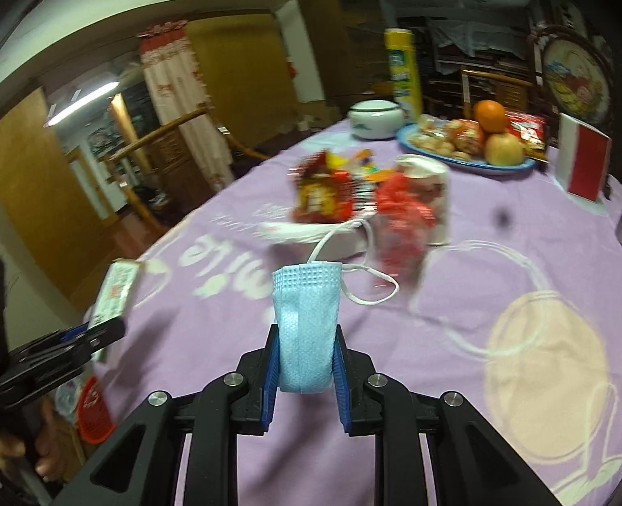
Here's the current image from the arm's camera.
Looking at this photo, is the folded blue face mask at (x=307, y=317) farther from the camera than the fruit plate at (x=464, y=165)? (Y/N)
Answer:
N
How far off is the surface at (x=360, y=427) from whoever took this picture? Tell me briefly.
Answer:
Approximately 0.058m.
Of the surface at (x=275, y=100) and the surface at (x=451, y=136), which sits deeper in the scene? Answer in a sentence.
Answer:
The surface at (x=275, y=100), it's more distant.
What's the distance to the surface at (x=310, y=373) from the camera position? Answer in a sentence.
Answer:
It's about 0.101m away.
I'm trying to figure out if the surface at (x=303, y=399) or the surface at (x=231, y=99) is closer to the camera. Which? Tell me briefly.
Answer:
Should be the surface at (x=303, y=399).
